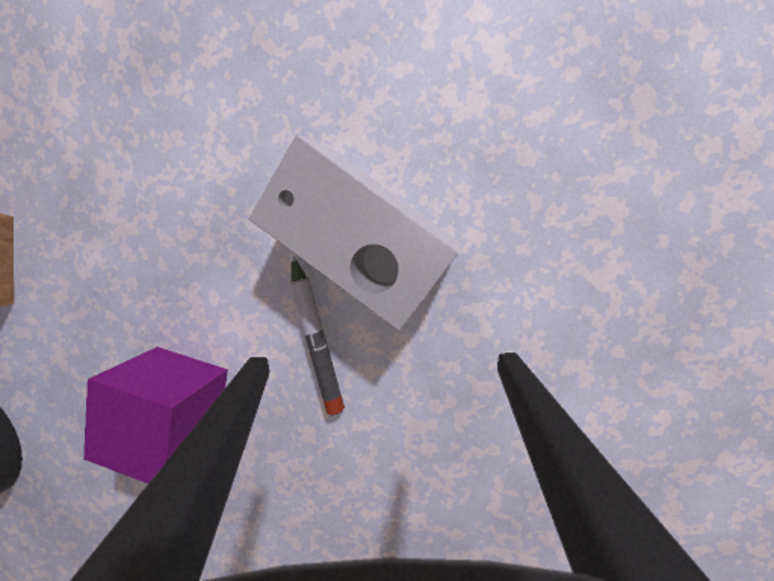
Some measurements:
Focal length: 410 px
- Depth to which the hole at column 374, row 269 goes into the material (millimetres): 23 millimeters
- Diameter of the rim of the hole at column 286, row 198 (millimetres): 7 millimeters
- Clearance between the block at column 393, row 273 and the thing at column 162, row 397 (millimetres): 98 millimeters
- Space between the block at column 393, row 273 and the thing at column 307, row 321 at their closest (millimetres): 14 millimeters
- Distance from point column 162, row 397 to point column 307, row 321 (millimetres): 80 millimeters
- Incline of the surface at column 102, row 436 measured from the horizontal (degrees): 0°
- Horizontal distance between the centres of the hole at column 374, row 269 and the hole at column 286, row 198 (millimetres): 47 millimeters
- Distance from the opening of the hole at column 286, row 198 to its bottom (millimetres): 7 millimeters
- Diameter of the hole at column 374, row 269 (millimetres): 21 millimeters
